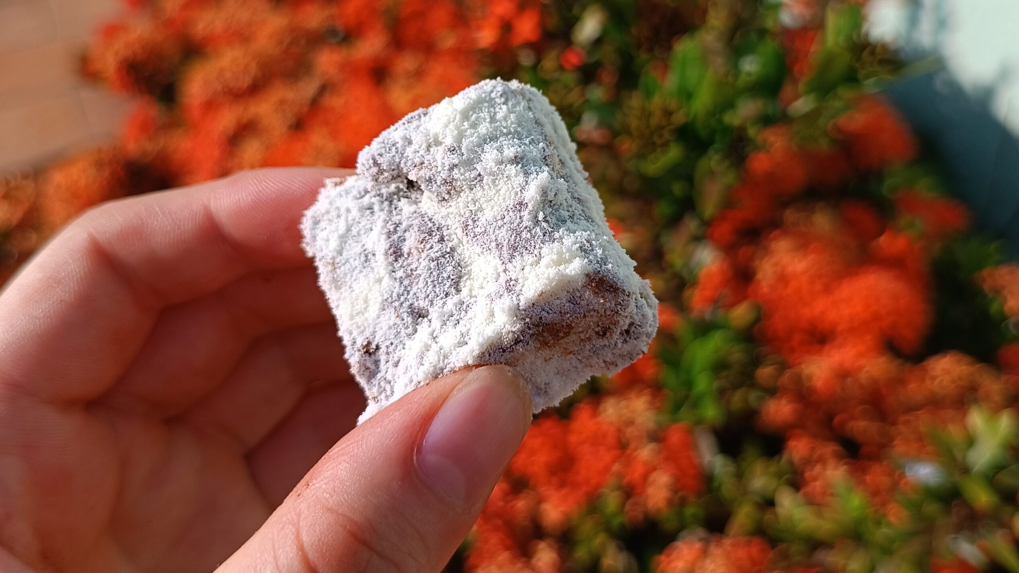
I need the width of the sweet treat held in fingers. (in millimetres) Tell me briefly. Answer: Measured across, the sweet treat held in fingers comes to 37 millimetres.
